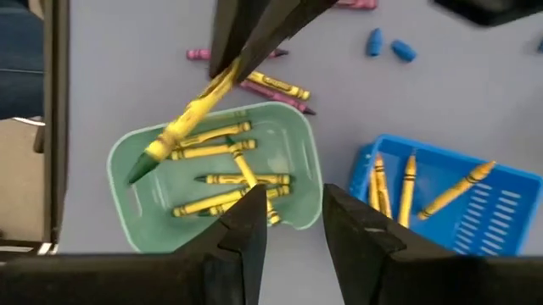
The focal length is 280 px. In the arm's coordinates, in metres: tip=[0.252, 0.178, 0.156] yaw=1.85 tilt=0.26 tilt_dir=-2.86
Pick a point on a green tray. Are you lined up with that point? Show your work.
Green tray: at (297, 152)
Going straight down, the gripper lands at: (282, 153)
Gap right in the image ≈ 0.014 m
Gap up in the image ≈ 0.001 m
Image right, in the arm's axes = (cos(yaw), sin(yaw)) = (cos(1.85), sin(1.85)) = (-0.276, 0.961)
Image up, in the arm's axes = (-sin(yaw), cos(yaw)) = (-0.961, -0.276)
Move = gap right · image right + gap up · image up = 0.014 · (-0.276, 0.961) + 0.001 · (-0.961, -0.276) = (-0.005, 0.013) m
Goal = tip + move = (0.252, 0.178) + (-0.005, 0.013) = (0.247, 0.191) m
Distance to move = √((-0.005)² + 0.013²) = 0.014 m
Lined up (within 0.02 m)? 0.014 < 0.02, so yes
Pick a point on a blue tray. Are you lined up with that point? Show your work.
Blue tray: at (501, 215)
Going straight down, the gripper lands at: (282, 153)
Gap right in the image ≈ 0.200 m
Gap up in the image ≈ -0.055 m
Image right, in the arm's axes = (cos(yaw), sin(yaw)) = (cos(1.85), sin(1.85)) = (-0.276, 0.961)
Image up, in the arm's axes = (-sin(yaw), cos(yaw)) = (-0.961, -0.276)
Move = gap right · image right + gap up · image up = 0.200 · (-0.276, 0.961) + (-0.055) · (-0.961, -0.276) = (-0.002, 0.207) m
Goal = tip + move = (0.252, 0.178) + (-0.002, 0.207) = (0.250, 0.385) m
Distance to move = √((-0.002)² + 0.207²) = 0.207 m
Lined up (within 0.02 m)? 0.207 ≥ 0.02, so no
